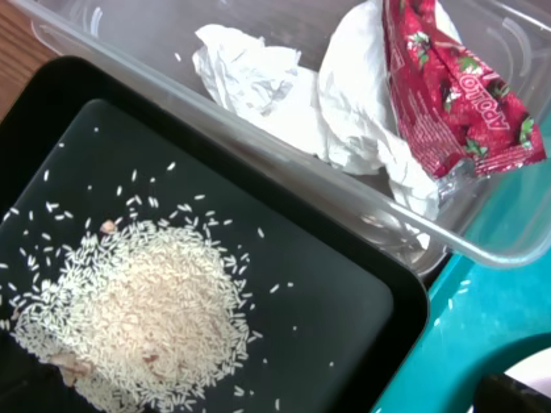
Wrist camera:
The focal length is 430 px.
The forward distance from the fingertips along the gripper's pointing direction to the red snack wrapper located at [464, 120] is 0.143 m.
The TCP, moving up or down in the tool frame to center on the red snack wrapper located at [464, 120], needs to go 0.032 m up.
